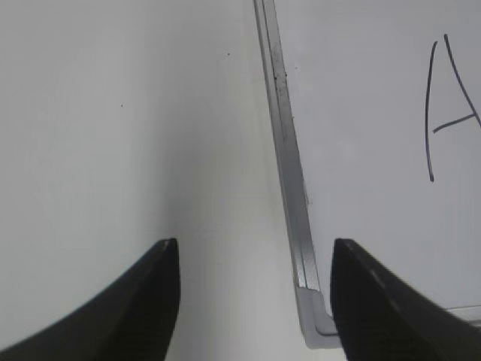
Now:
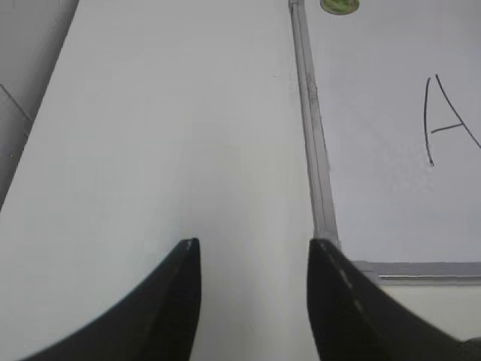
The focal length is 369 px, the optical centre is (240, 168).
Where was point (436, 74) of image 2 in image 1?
[445, 36]
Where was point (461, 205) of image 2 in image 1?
[464, 236]
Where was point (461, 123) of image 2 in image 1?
[472, 114]
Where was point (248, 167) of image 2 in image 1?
[208, 203]
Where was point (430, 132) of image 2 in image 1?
[431, 131]
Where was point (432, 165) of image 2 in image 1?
[432, 181]
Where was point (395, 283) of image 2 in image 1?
hidden
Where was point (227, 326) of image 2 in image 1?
out of view
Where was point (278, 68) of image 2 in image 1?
[233, 40]
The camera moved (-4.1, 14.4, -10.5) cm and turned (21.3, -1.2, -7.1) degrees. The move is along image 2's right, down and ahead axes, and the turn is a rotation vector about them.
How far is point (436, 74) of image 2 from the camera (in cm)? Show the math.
In image 1: (445, 36)
Lens distortion: small
Without the rotation = (445, 36) rotated by (-21.3, 1.2, 7.1) degrees = (451, 203)
Disparity in y = 203 - 74 = 129 px
Pixels from centre = 203 - 168 = 35 px
Depth = (focal length * move down - pixels from centre * move ahead) / disparity = (369 * 14.4 - 35 * (-10.5)) / 129 = (5313.6 - (-367.5)) / 129 = 5681.1 / 129 = 44.0 cm
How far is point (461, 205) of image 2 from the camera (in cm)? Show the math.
In image 1: (464, 236)
Lens distortion: small
Without the rotation = (464, 236) rotated by (-21.3, 1.2, 7.1) degrees = (494, 434)
Disparity in y = 434 - 205 = 229 px
Pixels from centre = 434 - 168 = 266 px
Depth = (focal length * move down - pixels from centre * move ahead) / disparity = (369 * 14.4 - 266 * (-10.5)) / 229 = (5313.6 - (-2793)) / 229 = 8106.6 / 229 = 35.4 cm
